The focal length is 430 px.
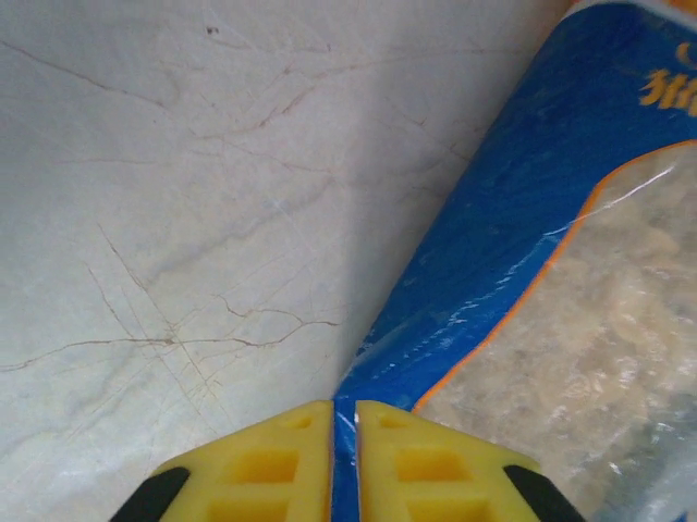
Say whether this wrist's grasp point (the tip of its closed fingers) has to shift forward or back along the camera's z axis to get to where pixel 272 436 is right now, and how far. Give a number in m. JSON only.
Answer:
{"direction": "back", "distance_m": 0.020}

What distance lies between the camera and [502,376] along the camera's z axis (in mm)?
144

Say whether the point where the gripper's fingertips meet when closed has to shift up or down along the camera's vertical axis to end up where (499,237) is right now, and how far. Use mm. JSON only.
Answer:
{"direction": "up", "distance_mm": 42}

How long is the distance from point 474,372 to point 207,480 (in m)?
0.101

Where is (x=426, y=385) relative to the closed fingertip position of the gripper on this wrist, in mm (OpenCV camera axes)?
(21, -3, 18)

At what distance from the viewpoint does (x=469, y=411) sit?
14.1 centimetres

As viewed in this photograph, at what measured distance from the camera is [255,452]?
0.070m

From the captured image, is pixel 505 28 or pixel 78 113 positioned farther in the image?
pixel 505 28

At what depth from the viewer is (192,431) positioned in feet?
0.416

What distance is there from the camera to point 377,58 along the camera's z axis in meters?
0.143

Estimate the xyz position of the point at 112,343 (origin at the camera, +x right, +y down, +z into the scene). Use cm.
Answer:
(-6.4, 2.2, 11.8)

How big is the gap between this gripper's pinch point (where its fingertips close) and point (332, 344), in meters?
0.050

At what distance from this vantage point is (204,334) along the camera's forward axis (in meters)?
0.127

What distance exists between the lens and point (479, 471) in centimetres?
6.2

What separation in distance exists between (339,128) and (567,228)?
0.075m

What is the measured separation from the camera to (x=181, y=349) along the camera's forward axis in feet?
0.409

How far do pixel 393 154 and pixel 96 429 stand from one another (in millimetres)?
123

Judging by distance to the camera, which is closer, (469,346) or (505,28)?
(469,346)

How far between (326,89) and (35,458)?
0.134m

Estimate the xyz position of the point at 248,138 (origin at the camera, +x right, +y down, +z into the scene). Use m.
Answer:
(-0.028, -0.037, 0.129)

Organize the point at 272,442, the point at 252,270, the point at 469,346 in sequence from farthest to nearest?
1. the point at 252,270
2. the point at 469,346
3. the point at 272,442

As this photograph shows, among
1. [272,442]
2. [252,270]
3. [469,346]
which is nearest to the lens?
[272,442]

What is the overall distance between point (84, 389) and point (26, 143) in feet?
0.219

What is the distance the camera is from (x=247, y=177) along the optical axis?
0.129m

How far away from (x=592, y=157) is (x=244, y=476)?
0.117 meters

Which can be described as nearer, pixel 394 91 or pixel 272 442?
pixel 272 442

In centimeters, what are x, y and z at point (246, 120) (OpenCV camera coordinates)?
(-2.9, -4.3, 12.8)
